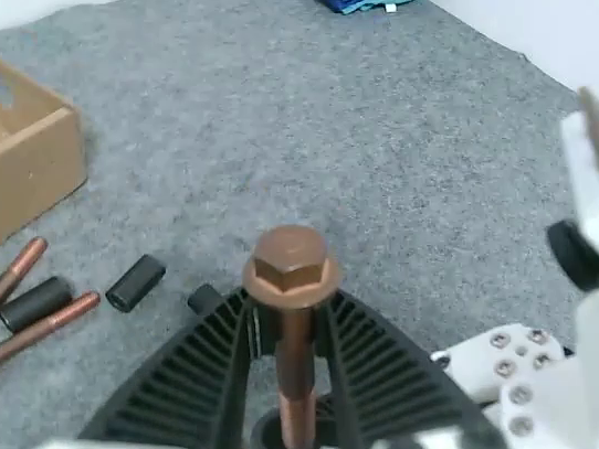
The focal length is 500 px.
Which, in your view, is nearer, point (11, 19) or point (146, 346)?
point (146, 346)

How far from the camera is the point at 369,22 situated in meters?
0.580

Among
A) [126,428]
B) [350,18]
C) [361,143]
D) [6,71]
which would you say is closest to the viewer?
[126,428]

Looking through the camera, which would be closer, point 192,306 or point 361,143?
point 192,306

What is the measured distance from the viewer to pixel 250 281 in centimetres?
11.3

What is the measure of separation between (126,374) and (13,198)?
0.124m

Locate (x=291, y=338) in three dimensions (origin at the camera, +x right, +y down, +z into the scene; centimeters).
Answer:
(-0.2, 2.7, 11.8)

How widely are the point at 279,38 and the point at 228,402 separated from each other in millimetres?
487

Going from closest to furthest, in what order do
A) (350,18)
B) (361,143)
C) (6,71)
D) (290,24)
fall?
(6,71) < (361,143) < (290,24) < (350,18)

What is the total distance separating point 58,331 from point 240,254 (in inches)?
4.66

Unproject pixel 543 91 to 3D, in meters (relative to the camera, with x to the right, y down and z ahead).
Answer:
(0.282, -0.155, 0.565)

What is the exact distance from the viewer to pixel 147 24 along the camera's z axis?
48.9cm

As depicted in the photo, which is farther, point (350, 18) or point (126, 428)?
point (350, 18)

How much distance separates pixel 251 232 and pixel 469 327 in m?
0.169

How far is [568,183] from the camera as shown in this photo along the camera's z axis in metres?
0.471

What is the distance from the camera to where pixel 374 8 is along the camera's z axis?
60.3cm

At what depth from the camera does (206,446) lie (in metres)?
0.081

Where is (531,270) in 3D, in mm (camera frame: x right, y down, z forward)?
(185, 37, 394)

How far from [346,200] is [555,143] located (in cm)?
25.9

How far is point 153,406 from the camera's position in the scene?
0.292 feet

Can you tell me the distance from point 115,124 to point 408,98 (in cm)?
28.1

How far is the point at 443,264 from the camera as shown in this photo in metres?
0.380

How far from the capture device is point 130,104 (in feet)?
1.367
